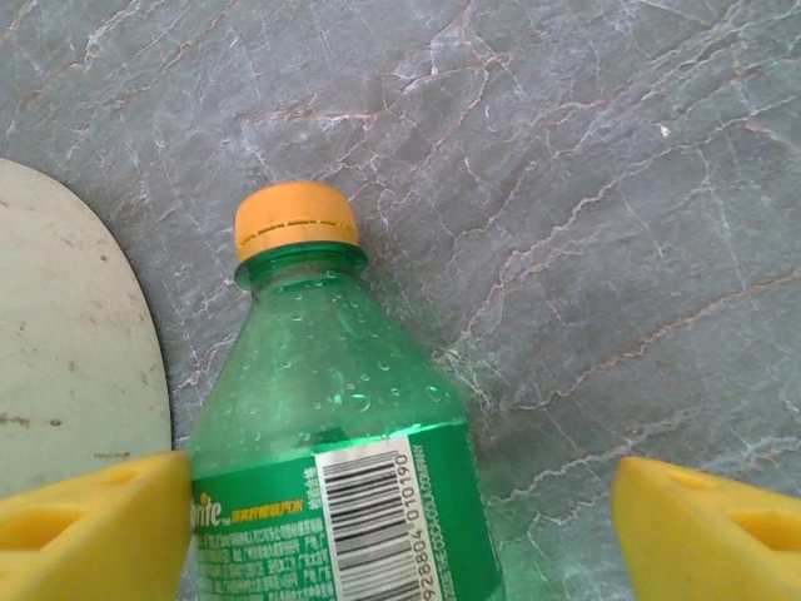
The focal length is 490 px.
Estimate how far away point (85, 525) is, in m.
0.065
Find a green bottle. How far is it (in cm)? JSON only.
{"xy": [334, 488], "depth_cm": 7.9}
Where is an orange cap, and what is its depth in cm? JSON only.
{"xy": [293, 212], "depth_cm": 10.8}
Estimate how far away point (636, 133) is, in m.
0.118
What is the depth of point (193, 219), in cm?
16.3
